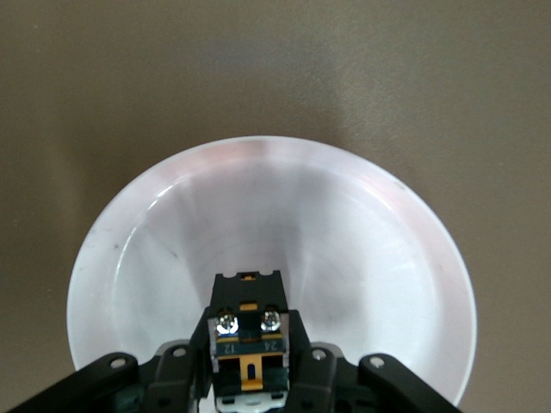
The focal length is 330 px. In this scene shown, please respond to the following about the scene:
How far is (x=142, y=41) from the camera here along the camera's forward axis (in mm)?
143

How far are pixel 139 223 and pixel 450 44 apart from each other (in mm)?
155

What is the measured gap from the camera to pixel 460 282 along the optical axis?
14.6 centimetres

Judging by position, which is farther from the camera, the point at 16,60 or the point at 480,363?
the point at 480,363

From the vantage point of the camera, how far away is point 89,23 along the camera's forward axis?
142mm

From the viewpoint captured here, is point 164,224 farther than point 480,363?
No

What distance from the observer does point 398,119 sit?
14.7 cm

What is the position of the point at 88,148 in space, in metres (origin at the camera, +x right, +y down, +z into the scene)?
(-0.088, -0.028, 0.154)

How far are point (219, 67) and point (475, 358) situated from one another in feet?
0.625

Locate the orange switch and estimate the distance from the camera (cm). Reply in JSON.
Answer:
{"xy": [247, 331], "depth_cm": 11.5}

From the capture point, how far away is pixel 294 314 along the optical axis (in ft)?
0.448

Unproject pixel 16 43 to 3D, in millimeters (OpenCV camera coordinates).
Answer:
(-114, -72, 145)

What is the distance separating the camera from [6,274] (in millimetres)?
167

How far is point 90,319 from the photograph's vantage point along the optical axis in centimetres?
15.5

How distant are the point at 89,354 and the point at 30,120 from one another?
11.3 centimetres

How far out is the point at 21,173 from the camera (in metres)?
0.157

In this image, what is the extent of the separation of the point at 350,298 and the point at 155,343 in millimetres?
99
